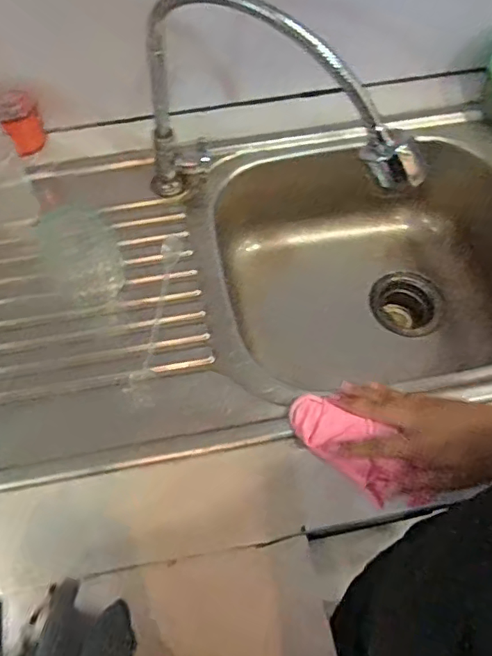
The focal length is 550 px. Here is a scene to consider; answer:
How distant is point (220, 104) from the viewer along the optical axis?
79.1 centimetres

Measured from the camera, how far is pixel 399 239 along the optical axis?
873 mm

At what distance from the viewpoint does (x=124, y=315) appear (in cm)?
63.6

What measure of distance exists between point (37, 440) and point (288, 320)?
0.414 meters

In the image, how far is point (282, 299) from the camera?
2.772ft

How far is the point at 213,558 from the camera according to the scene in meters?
0.524

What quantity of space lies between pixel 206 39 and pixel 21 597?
65.1cm

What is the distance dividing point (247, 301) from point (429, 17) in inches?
18.24

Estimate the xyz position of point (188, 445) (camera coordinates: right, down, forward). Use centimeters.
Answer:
(-6.1, 12.1, 56.5)

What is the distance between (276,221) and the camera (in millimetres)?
868

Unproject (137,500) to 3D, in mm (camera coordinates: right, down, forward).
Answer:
(-109, 169, 538)

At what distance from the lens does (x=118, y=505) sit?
53.5 cm

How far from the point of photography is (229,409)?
588 millimetres

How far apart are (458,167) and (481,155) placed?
0.102 ft

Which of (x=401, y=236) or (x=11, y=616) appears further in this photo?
(x=401, y=236)

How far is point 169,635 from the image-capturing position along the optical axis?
493mm

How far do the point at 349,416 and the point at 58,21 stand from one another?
2.170 ft

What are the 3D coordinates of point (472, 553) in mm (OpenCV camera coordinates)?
(221, 222, 566)

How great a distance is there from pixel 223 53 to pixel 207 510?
55.5 cm

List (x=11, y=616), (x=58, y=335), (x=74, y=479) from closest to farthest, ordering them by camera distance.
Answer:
1. (x=11, y=616)
2. (x=74, y=479)
3. (x=58, y=335)

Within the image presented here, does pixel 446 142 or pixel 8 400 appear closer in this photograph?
pixel 8 400

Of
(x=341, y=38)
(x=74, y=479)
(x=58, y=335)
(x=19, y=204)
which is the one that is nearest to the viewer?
(x=74, y=479)

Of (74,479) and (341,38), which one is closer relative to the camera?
(74,479)
